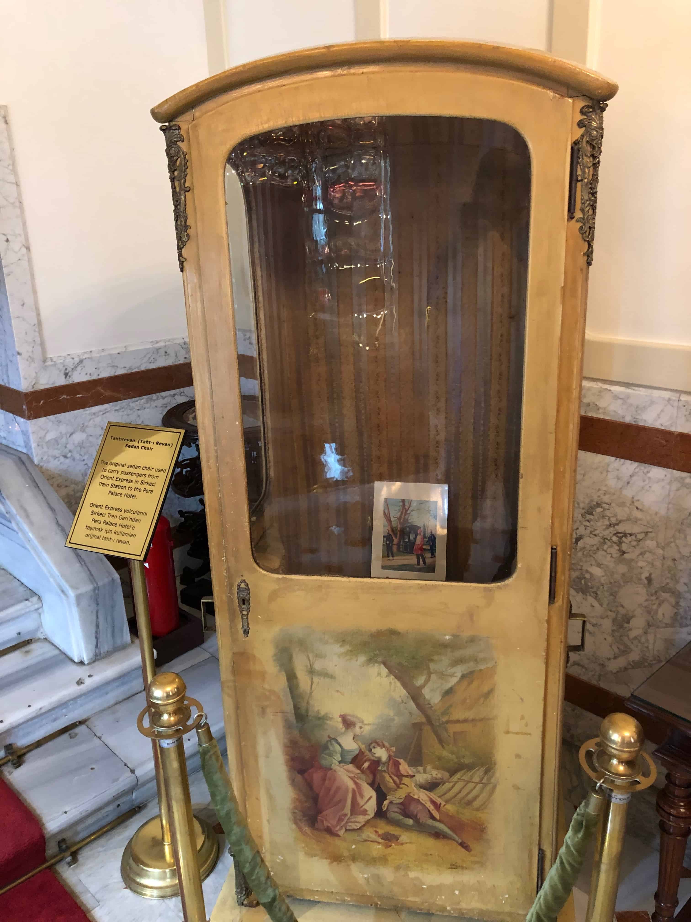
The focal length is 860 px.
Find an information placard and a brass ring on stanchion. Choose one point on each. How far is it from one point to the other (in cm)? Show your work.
Information placard: pixel (126, 491), depth ≈ 172.7 cm
Brass ring on stanchion: pixel (613, 779), depth ≈ 117.4 cm
Offset in the image plane ≈ 88.7 cm
Depth offset = 172.7 − 117.4 = 55.3 cm
Straight-line distance = √(offset in the image plane² + depth offset²) = √(88.7² + 55.3²) = 104.5 cm
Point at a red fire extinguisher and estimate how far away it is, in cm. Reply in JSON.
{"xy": [161, 582], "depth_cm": 236.6}
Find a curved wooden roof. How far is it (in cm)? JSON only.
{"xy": [398, 53], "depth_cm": 130.7}
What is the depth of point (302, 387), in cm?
171.1
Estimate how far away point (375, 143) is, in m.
1.517
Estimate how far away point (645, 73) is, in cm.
165.1
